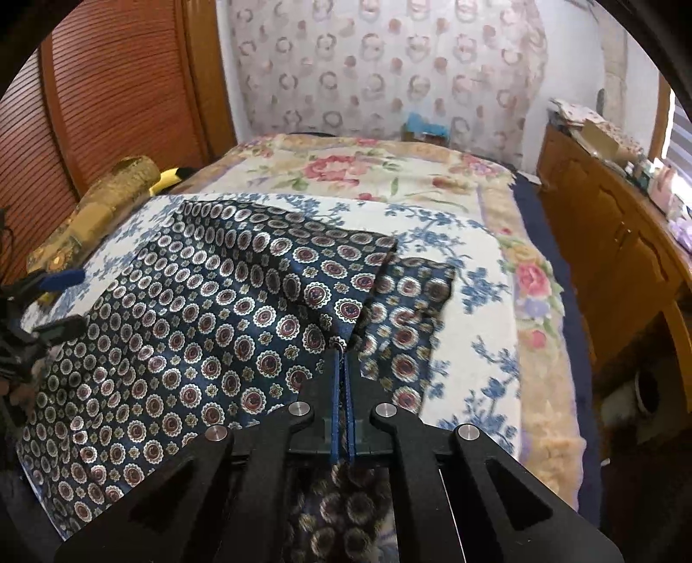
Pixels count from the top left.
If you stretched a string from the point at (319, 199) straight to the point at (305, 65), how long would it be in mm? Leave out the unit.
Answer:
1922
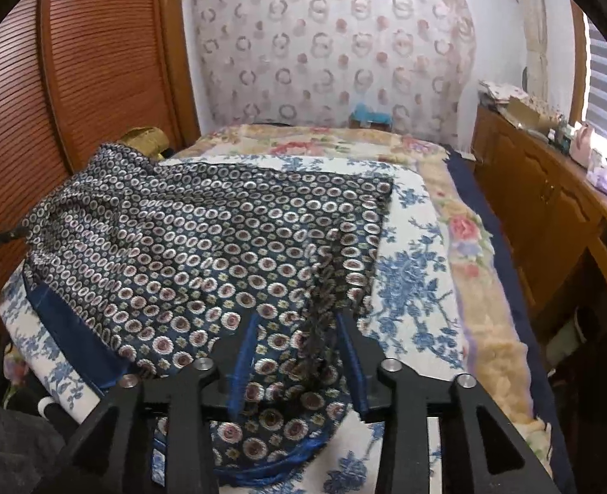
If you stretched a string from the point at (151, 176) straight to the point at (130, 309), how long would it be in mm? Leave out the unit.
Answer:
301
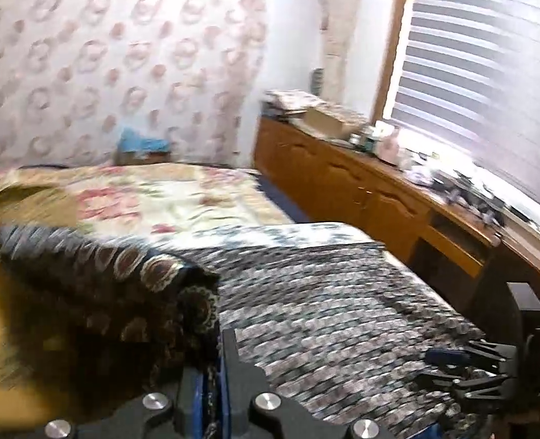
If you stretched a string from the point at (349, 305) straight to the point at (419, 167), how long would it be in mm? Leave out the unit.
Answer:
1453
